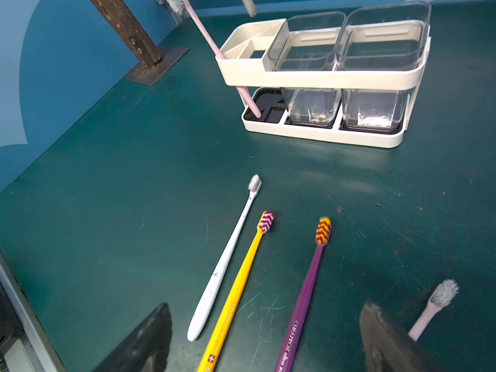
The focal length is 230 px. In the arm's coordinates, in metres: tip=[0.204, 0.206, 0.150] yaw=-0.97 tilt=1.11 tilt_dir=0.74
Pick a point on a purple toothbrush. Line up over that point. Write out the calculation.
Purple toothbrush: pixel (304, 304)
Spot straight below the gripper: (303, 344)
Gap right in the picture ≈ 0.005 m
Gap up in the picture ≈ 0.030 m
Picture right, in the arm's axes = (cos(yaw), sin(yaw)) = (cos(-0.97), sin(-0.97)) = (0.565, -0.825)
Picture up, in the arm's axes = (-sin(yaw), cos(yaw)) = (0.825, 0.565)
Move = gap right · picture right + gap up · picture up = 0.005 · (0.565, -0.825) + 0.030 · (0.825, 0.565) = (0.028, 0.013) m
Target = tip + move = (0.204, 0.206) + (0.028, 0.013) = (0.232, 0.219) m
Length of the move = √(0.028² + 0.013²) = 0.031 m
Lined up before the move (within 0.02 m)? 0.031 ≥ 0.02, so no
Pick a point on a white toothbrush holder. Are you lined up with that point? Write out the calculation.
White toothbrush holder: pixel (322, 78)
Spot straight below the gripper: (303, 344)
Gap right in the picture ≈ 0.054 m
Gap up in the picture ≈ 0.222 m
Picture right, in the arm's axes = (cos(yaw), sin(yaw)) = (cos(-0.97), sin(-0.97)) = (0.565, -0.825)
Picture up, in the arm's axes = (-sin(yaw), cos(yaw)) = (0.825, 0.565)
Move = gap right · picture right + gap up · picture up = 0.054 · (0.565, -0.825) + 0.222 · (0.825, 0.565) = (0.214, 0.081) m
Target = tip + move = (0.204, 0.206) + (0.214, 0.081) = (0.418, 0.287) m
Length of the move = √(0.214² + 0.081²) = 0.229 m
Lined up (within 0.02 m)? 0.229 ≥ 0.02, so no
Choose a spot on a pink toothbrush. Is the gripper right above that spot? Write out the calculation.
Pink toothbrush: pixel (218, 53)
Spot straight below the gripper: (303, 344)
Gap right in the picture ≈ -0.061 m
Gap up in the picture ≈ 0.271 m
Picture right, in the arm's axes = (cos(yaw), sin(yaw)) = (cos(-0.97), sin(-0.97)) = (0.565, -0.825)
Picture up, in the arm's axes = (-sin(yaw), cos(yaw)) = (0.825, 0.565)
Move = gap right · picture right + gap up · picture up = -0.061 · (0.565, -0.825) + 0.271 · (0.825, 0.565) = (0.189, 0.203) m
Target = tip + move = (0.204, 0.206) + (0.189, 0.203) = (0.393, 0.409) m
Length of the move = √(0.189² + 0.203²) = 0.277 m
Lined up (within 0.02 m)? 0.277 ≥ 0.02, so no
